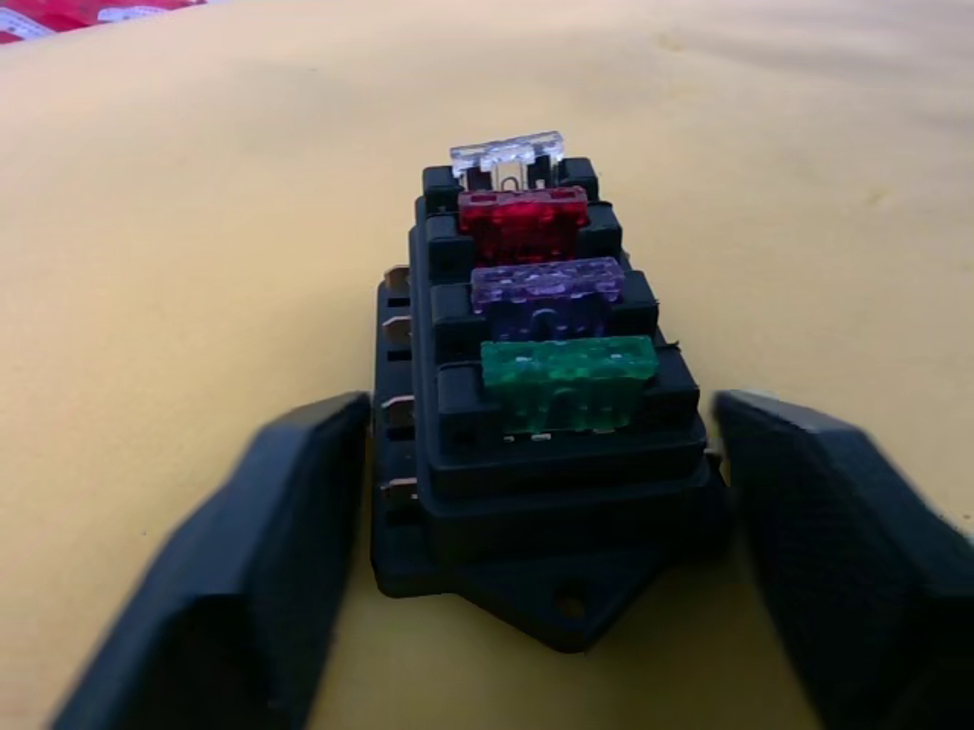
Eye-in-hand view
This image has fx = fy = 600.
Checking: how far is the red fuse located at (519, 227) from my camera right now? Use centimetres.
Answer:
about 10.1 cm
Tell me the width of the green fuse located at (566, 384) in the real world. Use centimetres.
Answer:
about 1.1 cm
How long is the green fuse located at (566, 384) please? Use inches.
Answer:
about 0.8 in
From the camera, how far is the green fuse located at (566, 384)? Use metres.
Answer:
about 0.073 m
